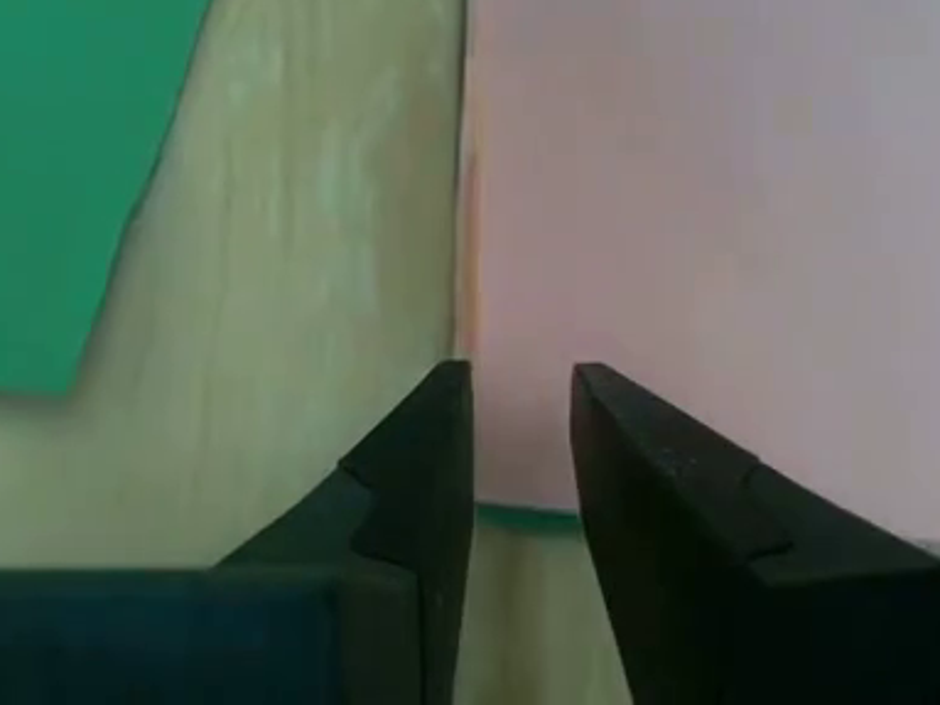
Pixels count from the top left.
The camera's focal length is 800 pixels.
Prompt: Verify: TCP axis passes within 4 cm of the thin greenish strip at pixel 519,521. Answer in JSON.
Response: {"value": true}

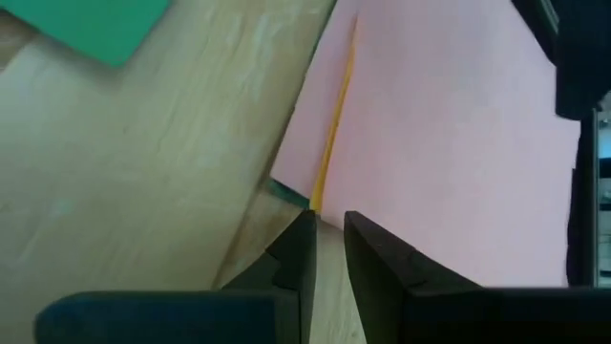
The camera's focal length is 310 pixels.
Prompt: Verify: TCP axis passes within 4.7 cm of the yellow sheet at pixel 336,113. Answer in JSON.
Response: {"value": true}

